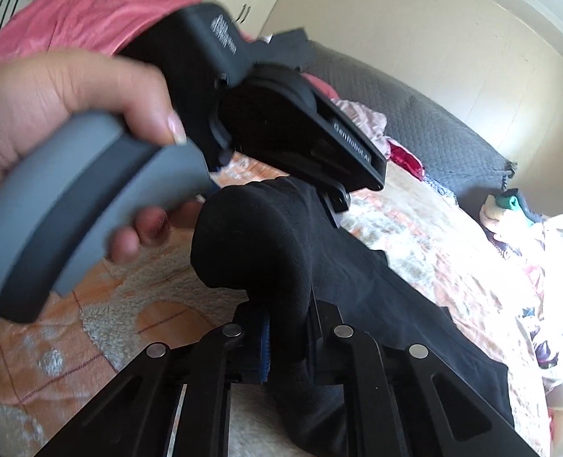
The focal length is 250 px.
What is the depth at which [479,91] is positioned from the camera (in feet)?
4.449

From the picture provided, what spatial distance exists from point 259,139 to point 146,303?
0.412 feet

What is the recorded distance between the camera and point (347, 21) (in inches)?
66.45

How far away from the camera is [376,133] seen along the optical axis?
1.032 meters

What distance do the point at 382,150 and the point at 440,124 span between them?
1.037m

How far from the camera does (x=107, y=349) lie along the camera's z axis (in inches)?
3.97

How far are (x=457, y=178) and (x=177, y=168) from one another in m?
2.048

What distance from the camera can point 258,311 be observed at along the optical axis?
95mm

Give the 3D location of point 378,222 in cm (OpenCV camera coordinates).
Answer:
(17.5, -1.0, 42.4)

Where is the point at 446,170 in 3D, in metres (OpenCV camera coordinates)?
(1.279, -0.446, 1.553)

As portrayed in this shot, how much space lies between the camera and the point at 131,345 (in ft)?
0.368

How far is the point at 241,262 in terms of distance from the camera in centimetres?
9.6

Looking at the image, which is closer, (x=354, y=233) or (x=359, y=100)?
(x=354, y=233)

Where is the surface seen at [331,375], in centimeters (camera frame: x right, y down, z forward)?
(1.5, 4.6, 6.5)

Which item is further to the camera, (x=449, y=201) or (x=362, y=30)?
(x=362, y=30)

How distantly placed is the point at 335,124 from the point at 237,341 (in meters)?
0.087

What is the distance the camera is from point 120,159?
0.061m

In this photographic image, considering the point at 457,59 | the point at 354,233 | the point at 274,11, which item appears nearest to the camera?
the point at 354,233

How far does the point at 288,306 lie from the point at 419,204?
2.872ft

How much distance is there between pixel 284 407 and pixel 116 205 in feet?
0.453

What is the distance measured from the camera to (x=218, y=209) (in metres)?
0.092

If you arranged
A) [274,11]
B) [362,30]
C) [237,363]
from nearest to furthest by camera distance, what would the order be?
[237,363]
[362,30]
[274,11]
